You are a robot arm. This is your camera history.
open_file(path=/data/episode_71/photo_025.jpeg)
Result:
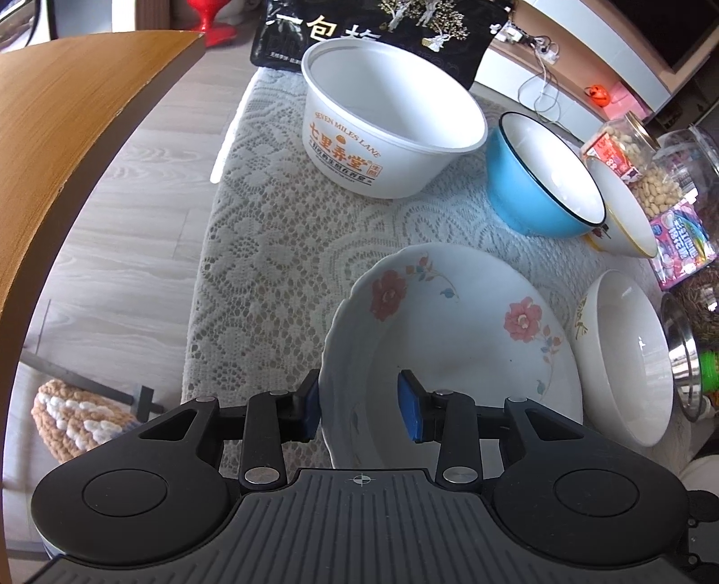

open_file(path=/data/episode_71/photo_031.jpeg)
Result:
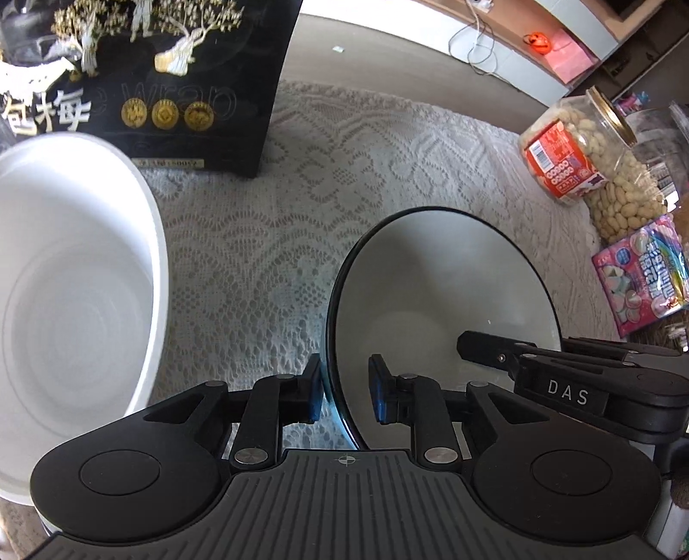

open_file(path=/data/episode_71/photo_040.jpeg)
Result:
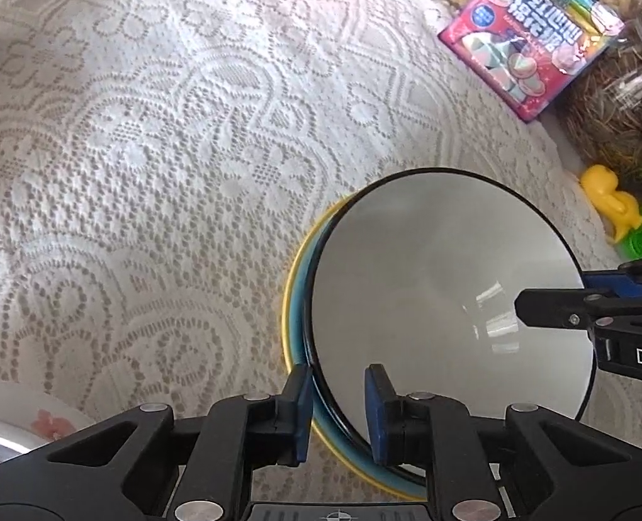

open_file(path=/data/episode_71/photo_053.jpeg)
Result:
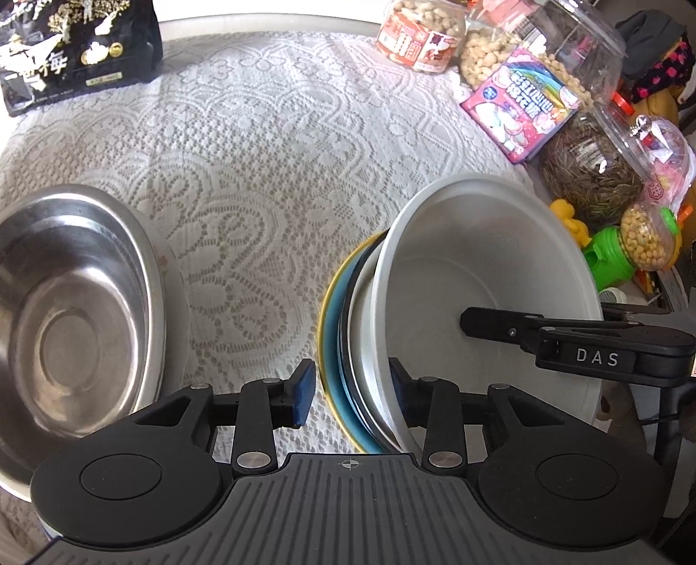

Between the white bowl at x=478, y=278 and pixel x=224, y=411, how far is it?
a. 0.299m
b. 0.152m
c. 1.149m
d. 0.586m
b
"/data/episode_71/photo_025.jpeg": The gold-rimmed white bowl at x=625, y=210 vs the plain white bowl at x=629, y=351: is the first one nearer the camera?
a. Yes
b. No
b
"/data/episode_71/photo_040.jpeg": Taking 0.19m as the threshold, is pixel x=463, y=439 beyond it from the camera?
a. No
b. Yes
a
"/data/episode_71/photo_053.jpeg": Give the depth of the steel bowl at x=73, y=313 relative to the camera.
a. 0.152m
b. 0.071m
a
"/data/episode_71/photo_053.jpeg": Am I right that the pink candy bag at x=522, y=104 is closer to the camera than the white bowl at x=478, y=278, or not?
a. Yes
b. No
b
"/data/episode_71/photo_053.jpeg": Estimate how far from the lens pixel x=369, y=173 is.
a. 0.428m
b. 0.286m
b
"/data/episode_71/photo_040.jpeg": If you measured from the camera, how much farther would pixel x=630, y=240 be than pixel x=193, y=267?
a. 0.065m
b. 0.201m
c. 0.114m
c
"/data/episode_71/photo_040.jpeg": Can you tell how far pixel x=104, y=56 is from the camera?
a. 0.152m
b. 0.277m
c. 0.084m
b
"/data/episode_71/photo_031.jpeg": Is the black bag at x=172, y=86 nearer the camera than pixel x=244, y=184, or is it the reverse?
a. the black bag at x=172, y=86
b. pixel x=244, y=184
a
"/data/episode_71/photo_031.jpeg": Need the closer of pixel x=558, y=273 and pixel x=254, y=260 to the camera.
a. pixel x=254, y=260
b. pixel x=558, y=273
a
